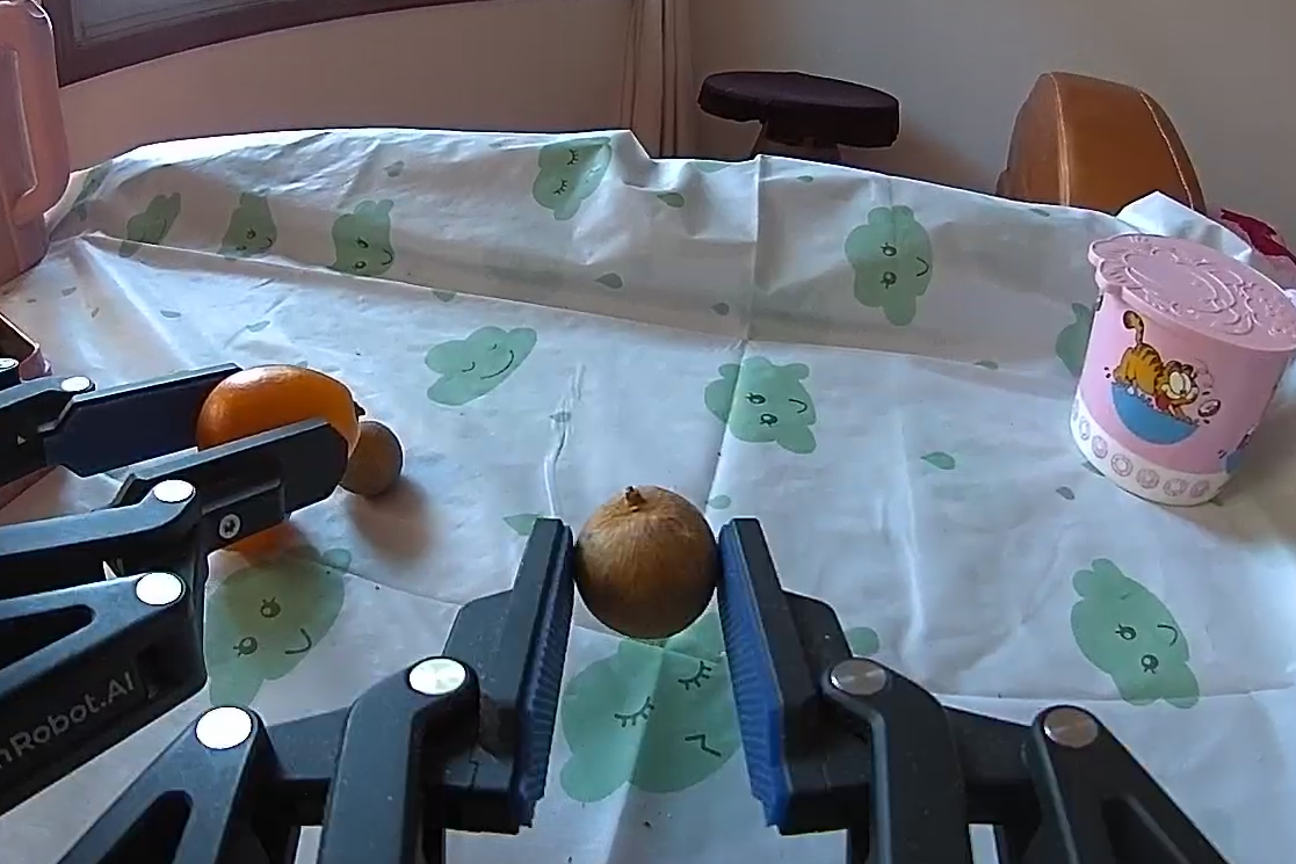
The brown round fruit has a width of 2.5 cm.
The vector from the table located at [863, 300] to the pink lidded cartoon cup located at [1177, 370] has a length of 15.4 cm.
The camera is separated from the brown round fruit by 11.0 cm.
